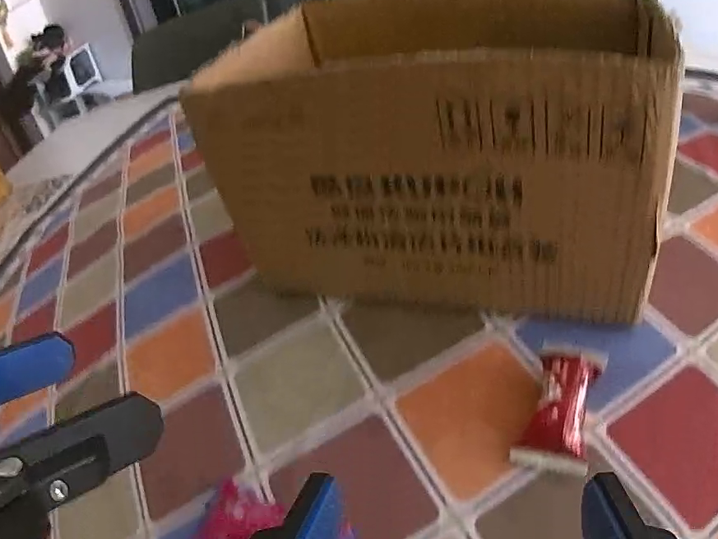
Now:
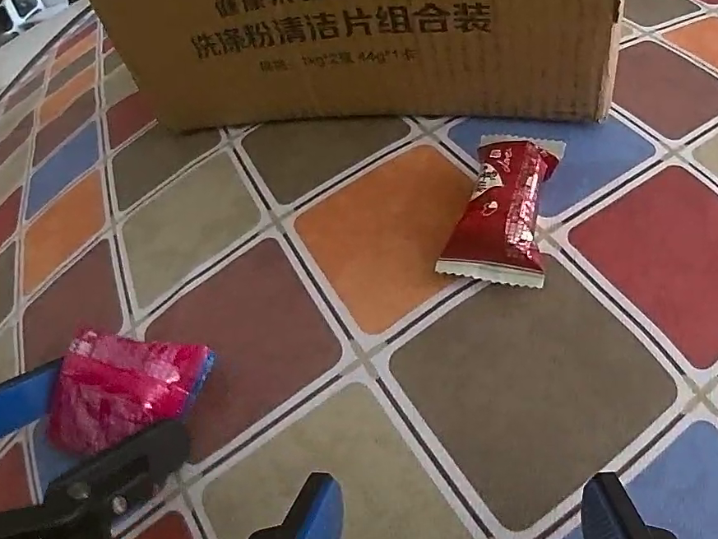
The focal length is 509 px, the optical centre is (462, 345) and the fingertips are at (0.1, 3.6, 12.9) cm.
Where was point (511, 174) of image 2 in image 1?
[567, 385]
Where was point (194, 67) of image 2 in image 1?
[303, 248]
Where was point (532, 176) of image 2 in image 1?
[582, 385]
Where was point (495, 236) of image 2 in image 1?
[556, 435]
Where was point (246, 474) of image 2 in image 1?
out of view
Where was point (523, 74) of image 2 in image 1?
[578, 294]
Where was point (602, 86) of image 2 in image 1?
[639, 302]
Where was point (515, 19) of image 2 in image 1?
[575, 256]
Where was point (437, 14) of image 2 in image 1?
[516, 247]
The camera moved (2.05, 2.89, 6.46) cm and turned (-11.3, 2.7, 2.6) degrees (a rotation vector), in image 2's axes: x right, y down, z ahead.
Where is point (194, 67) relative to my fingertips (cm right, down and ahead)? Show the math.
In image 1: (303, 248)
Lens distortion: too large to triangulate
Estimated depth ≈ 18.9 cm
Right of the camera ≈ -12.6 cm
Down from the camera ≈ -13.1 cm
Offset = (right, down, depth) − fingertips = (-12.6, -13.1, 18.9) − (0.1, 3.6, 12.9) = (-12.7, -16.7, 6.0) cm
Between the fingers? no
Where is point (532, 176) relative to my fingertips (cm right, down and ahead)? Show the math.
In image 1: (582, 385)
Lens distortion: too large to triangulate
Estimated depth ≈ 16.8 cm
Right of the camera ≈ 2.4 cm
Down from the camera ≈ -5.8 cm
Offset = (right, down, depth) − fingertips = (2.4, -5.8, 16.8) − (0.1, 3.6, 12.9) = (2.3, -9.4, 3.9) cm
Between the fingers? no
